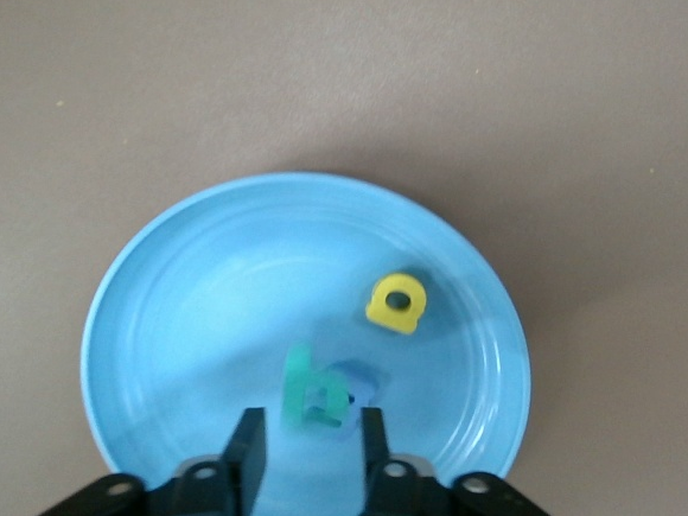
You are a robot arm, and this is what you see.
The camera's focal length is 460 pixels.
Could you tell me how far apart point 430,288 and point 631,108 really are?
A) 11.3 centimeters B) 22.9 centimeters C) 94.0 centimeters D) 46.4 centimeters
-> A) 11.3 centimeters
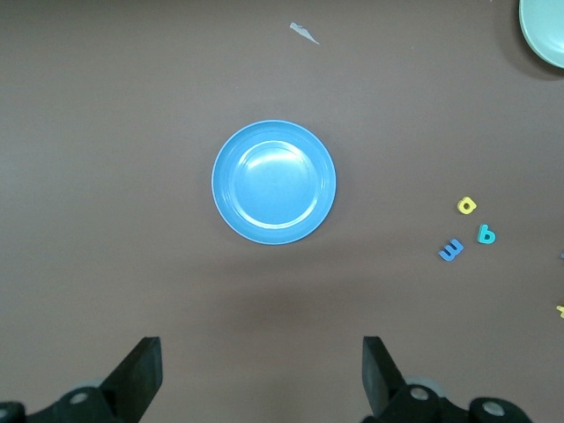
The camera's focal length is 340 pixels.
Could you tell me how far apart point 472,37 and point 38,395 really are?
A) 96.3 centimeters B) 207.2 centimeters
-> A) 96.3 centimeters
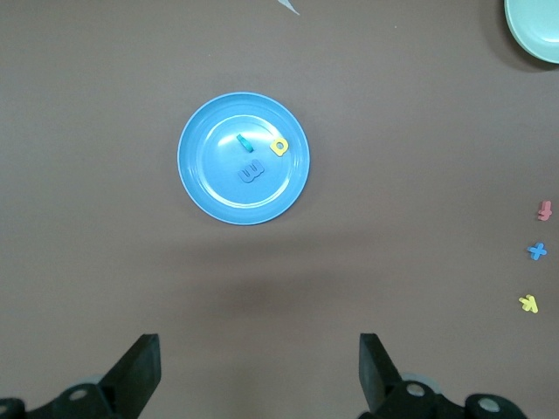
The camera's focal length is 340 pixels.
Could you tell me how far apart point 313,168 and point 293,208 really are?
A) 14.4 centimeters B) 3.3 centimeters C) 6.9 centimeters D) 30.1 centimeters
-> C) 6.9 centimeters
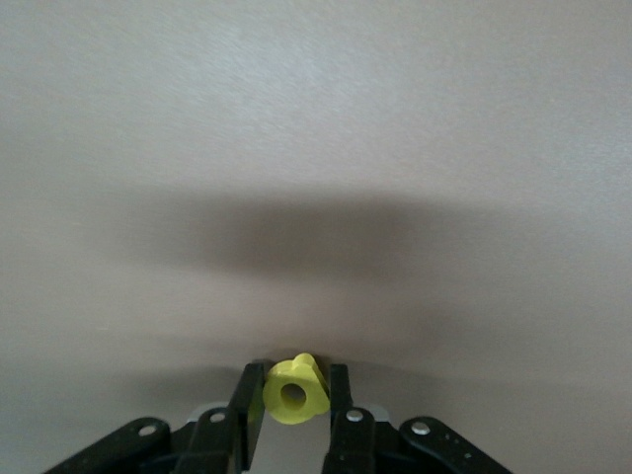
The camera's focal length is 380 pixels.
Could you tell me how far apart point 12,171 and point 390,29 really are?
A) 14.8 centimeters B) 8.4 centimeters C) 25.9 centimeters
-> A) 14.8 centimeters
